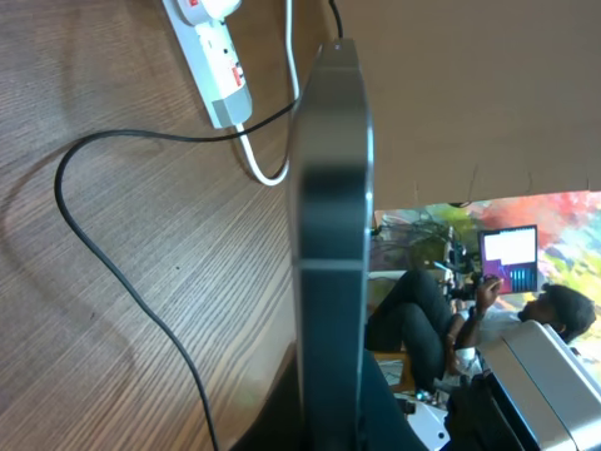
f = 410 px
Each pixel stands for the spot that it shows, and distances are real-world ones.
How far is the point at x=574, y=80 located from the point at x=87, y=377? About 78.4 cm apart.
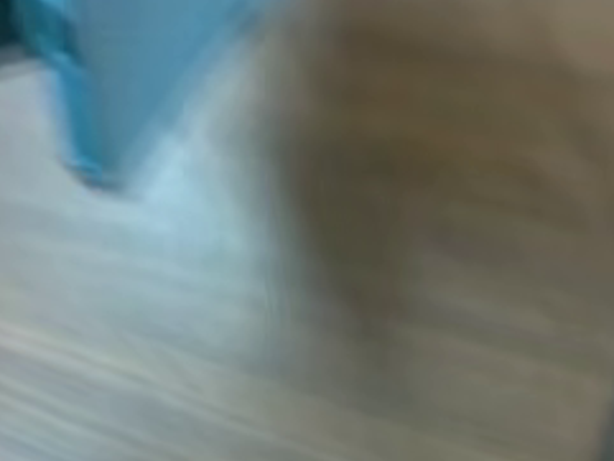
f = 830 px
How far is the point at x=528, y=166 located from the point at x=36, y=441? About 29.1 cm apart.
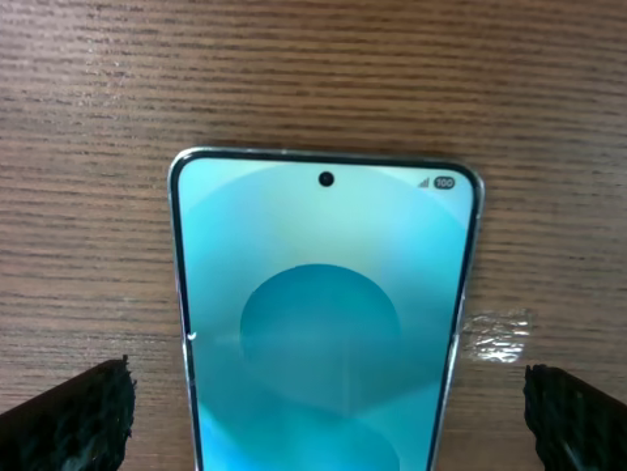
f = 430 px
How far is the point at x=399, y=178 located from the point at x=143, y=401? About 9.9 cm apart.
